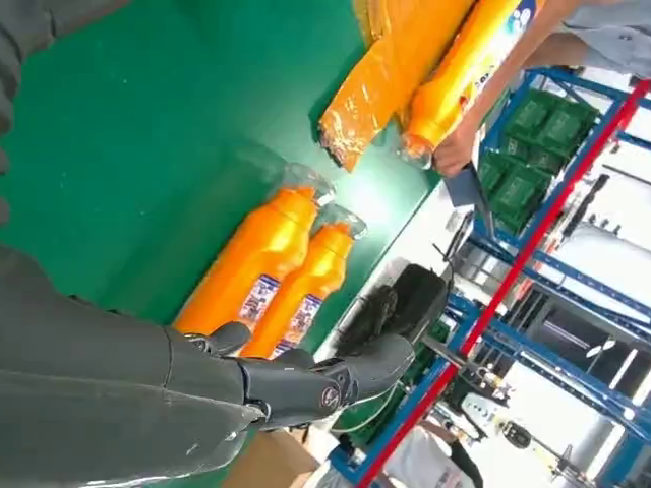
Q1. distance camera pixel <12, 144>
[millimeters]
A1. Looks like 255 mm.

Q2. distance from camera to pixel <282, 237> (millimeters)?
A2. Roughly 437 mm from the viewpoint.

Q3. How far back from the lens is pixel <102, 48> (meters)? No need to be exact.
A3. Pixel <102, 48> sits about 0.27 m away.

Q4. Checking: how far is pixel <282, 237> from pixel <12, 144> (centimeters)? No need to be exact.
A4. About 24 cm.

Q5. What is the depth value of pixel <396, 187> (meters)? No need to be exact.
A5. Maybe 0.76 m.

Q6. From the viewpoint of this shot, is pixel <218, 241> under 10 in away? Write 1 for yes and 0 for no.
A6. 0

